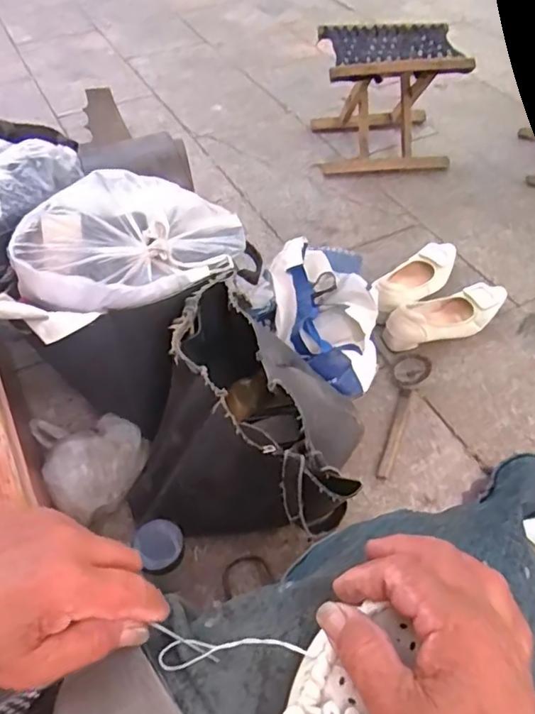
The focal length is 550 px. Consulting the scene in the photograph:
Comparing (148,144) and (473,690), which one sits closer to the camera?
(473,690)

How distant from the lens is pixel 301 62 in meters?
1.526

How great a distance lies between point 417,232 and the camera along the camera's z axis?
3.621 feet

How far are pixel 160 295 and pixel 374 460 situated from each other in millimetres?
381

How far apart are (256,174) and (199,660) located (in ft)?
3.635

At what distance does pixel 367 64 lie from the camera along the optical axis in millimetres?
1057

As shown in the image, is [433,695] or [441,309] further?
[441,309]

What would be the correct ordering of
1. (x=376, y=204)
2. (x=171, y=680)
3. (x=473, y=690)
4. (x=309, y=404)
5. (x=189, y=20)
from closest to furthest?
1. (x=473, y=690)
2. (x=171, y=680)
3. (x=309, y=404)
4. (x=376, y=204)
5. (x=189, y=20)

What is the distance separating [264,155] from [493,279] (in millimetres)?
598

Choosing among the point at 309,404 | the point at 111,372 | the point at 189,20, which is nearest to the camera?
the point at 309,404

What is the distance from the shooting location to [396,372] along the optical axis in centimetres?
88.6

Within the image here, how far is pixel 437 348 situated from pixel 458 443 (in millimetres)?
175

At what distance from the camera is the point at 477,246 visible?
108.9 centimetres

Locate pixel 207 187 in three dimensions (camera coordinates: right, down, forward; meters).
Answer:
(-0.129, -0.366, 1.186)

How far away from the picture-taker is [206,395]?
0.602m

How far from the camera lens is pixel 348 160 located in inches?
48.80

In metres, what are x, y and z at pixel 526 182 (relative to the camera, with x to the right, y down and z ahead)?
(0.566, -0.383, 1.206)

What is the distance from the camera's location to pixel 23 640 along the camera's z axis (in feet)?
0.809

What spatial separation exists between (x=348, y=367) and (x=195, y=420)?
1.022ft

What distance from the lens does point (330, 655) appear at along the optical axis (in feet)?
0.831

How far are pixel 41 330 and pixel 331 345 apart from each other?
37.5 cm

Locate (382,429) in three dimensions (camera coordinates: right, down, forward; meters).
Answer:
(0.174, 0.110, 0.831)

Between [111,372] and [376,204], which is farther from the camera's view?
[376,204]
